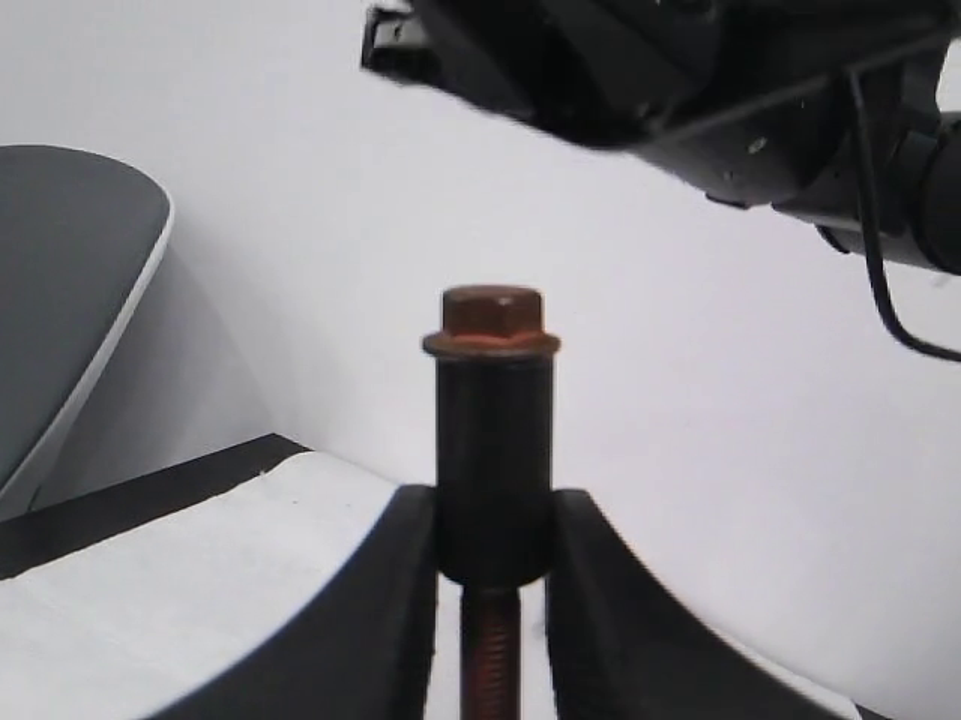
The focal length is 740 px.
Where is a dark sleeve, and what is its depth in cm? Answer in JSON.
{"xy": [494, 450], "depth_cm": 10.4}
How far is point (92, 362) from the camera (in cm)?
68.7
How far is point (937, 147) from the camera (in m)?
0.244
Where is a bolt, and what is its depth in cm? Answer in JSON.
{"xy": [491, 320], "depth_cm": 10.5}
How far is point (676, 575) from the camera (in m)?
0.681
